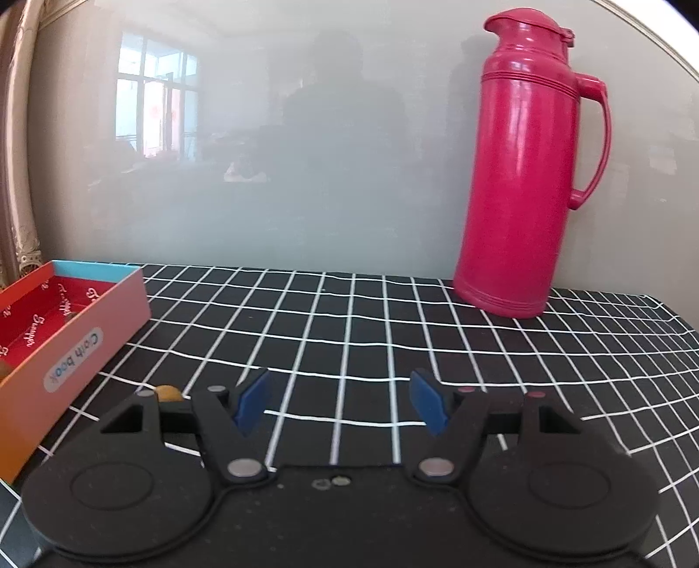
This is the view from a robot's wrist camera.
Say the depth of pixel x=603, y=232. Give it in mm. 413
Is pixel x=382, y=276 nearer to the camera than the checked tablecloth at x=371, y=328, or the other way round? checked tablecloth at x=371, y=328
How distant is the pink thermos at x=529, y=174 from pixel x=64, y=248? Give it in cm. 80
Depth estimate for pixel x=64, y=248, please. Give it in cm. 48
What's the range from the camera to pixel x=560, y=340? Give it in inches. 12
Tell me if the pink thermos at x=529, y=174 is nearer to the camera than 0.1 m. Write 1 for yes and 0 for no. 0
